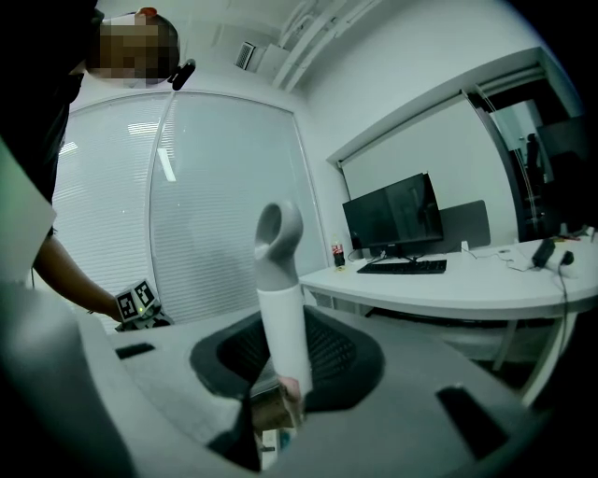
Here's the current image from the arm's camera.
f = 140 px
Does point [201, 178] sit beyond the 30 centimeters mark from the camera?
yes
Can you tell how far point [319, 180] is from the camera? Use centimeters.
121.2
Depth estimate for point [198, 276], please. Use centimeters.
66.7
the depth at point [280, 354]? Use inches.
3.1
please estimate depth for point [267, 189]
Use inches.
37.8
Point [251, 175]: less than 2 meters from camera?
yes
